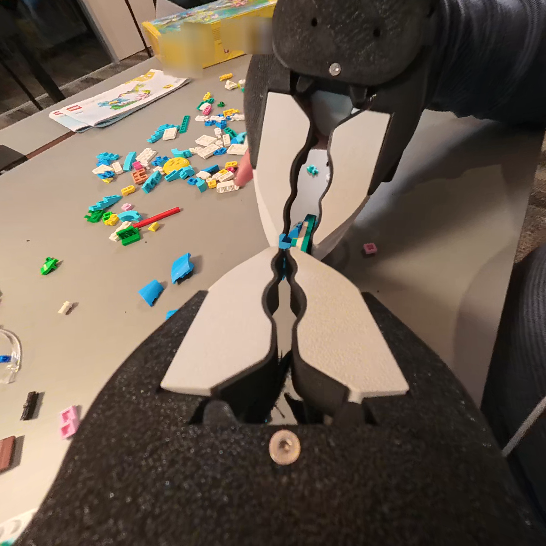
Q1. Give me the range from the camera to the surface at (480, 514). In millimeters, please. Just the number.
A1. 41

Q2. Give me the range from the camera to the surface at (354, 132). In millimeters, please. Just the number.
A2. 134

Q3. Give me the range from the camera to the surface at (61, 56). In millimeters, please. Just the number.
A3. 2935

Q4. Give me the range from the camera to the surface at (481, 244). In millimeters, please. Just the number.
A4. 187

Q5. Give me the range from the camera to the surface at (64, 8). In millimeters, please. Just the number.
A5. 2771

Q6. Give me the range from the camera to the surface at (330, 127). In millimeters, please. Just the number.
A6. 162

